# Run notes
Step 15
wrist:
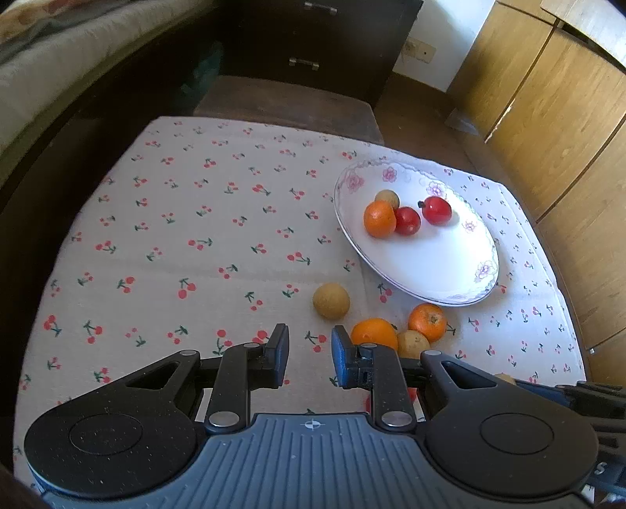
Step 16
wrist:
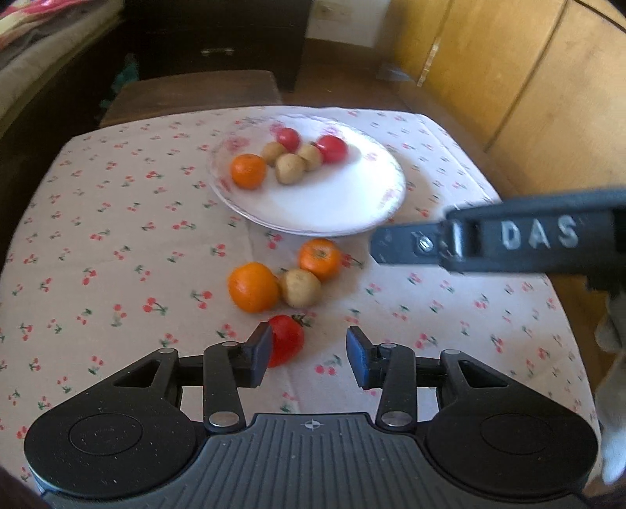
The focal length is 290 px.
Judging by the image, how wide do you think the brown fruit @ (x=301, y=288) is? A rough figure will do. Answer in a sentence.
To grasp the brown fruit @ (x=301, y=288), the gripper must open about 0.03 m.
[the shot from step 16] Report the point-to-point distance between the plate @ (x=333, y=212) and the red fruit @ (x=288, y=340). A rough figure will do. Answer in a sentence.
From the plate @ (x=333, y=212) to the red fruit @ (x=288, y=340) it is 0.14 m.
